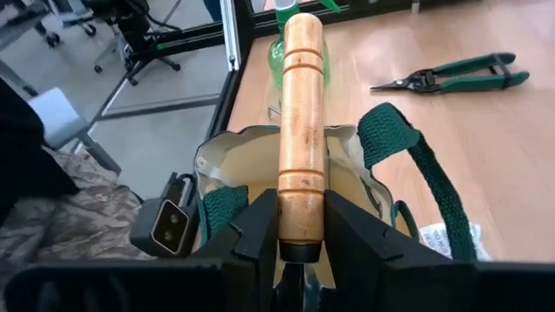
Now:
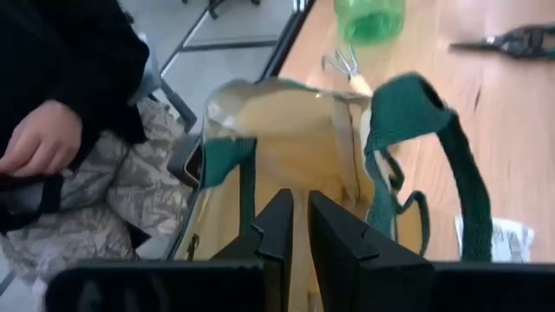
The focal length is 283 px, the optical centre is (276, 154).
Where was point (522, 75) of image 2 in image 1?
[430, 106]
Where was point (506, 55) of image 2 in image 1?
[414, 93]
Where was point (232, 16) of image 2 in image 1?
[154, 81]
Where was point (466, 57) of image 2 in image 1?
[385, 96]
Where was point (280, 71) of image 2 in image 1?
[228, 125]
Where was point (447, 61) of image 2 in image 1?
[372, 100]
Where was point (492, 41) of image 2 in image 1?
[400, 83]
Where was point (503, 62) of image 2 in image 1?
[413, 98]
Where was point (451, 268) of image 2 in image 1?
on the gripper
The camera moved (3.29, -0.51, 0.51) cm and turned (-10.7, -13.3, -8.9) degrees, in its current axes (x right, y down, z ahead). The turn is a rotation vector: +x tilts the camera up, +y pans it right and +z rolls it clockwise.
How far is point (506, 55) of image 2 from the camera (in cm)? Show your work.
In image 1: (414, 93)
Lens distortion: small
Corrected for the turn = (414, 93) rotated by (10.7, 13.3, 8.9) degrees = (535, 53)
Shift in x = 535 − 506 = 29 px
Pixels from centre = 535 − 276 = 259 px
Depth = (focal length × move right − pixels from centre × move ahead) ÷ shift = (283 × 3.29 − 259 × 0.51) ÷ 29 = (931.07 − 132.09) ÷ 29 = 798.98 ÷ 29 = 27.6 cm
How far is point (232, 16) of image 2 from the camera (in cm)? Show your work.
In image 1: (154, 81)
Lens distortion: small
Corrected for the turn = (154, 81) rotated by (10.7, 13.3, 8.9) degrees = (237, 15)
Shift in x = 237 − 232 = 5 px, too small to triangulate
Depth ≈ 233.1 cm
